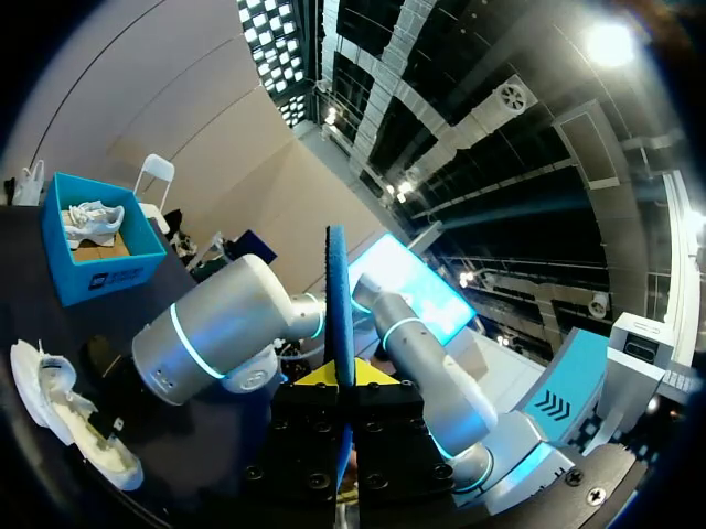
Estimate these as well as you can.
Point (519, 324) or point (381, 126): which one is nearer the camera? Point (381, 126)
What's the length of the vector from point (539, 306) to point (533, 310)? (in cm) About 55 cm
depth of point (480, 306)
(in cm) About 831 cm
